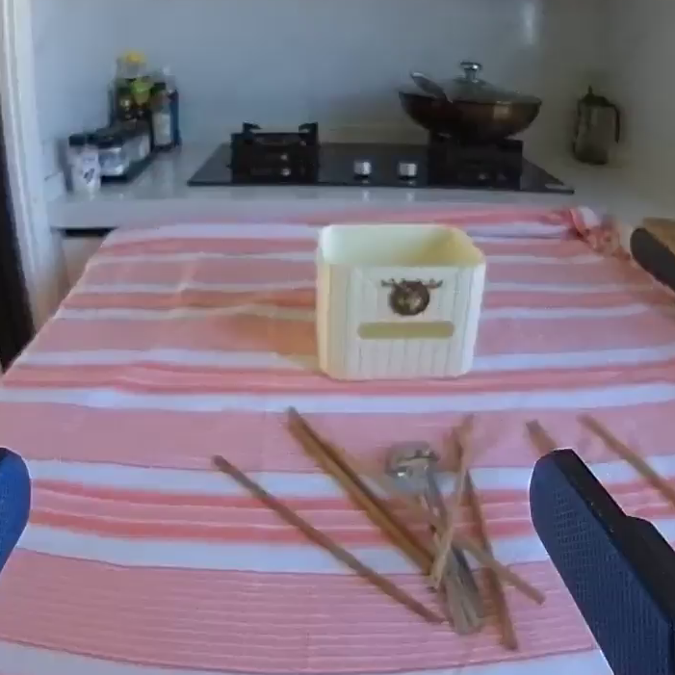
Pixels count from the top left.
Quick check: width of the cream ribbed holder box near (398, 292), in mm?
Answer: I'd say 162mm.
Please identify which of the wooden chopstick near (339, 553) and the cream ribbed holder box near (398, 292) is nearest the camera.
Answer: Closer: the wooden chopstick
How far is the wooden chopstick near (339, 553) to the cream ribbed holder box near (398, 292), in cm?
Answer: They're about 25.7cm apart.
